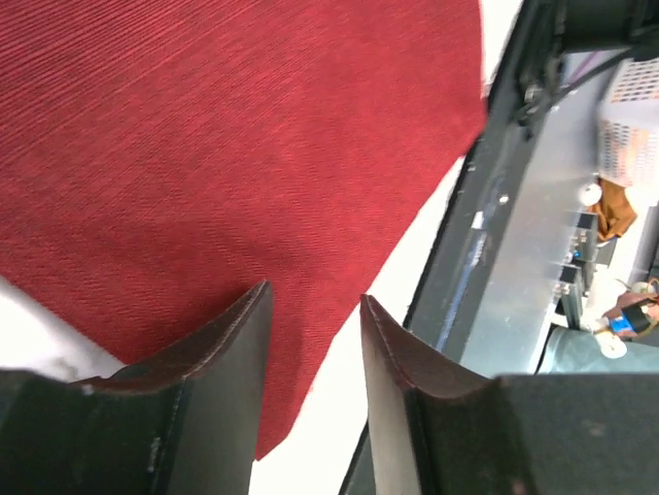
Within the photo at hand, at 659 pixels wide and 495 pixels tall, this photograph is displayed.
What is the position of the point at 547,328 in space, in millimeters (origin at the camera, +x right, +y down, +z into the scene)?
(391, 138, 728)

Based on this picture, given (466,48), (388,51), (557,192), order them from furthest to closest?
(557,192) > (466,48) > (388,51)

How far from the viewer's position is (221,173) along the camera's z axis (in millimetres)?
137

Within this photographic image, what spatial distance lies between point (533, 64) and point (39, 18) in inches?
14.56

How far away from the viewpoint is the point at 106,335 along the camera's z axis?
11.9 cm

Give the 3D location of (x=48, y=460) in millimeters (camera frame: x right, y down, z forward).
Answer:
(-28, 20, 39)

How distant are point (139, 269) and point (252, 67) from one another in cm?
7.8

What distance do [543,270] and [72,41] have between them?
0.64 m

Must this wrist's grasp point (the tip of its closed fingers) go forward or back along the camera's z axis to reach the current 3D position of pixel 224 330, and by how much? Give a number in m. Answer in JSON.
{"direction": "back", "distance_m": 0.045}

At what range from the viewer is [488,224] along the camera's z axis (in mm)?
364

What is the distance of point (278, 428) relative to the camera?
0.613 ft

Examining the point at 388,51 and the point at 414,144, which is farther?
the point at 414,144

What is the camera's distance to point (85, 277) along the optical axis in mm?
112

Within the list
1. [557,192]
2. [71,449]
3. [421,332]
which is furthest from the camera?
[557,192]

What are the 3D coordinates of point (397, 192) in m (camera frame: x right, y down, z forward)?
(0.035, -0.032, 0.216)

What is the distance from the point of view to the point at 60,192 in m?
0.10

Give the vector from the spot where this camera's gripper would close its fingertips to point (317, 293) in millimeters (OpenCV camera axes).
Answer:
(0, 0, 37)

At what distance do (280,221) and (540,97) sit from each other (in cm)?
33.9

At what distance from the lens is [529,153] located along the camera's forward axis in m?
0.42

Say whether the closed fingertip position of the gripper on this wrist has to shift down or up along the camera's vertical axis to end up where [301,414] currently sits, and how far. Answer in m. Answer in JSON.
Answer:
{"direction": "down", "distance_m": 0.065}

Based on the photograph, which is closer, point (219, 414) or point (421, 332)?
point (219, 414)

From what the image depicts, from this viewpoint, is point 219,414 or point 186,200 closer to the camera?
point 219,414

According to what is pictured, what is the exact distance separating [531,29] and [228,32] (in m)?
0.31

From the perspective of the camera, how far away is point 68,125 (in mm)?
103

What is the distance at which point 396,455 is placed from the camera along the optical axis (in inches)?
2.62

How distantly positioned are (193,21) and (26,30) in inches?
1.75

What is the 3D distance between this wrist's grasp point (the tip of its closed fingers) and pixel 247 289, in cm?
2.7
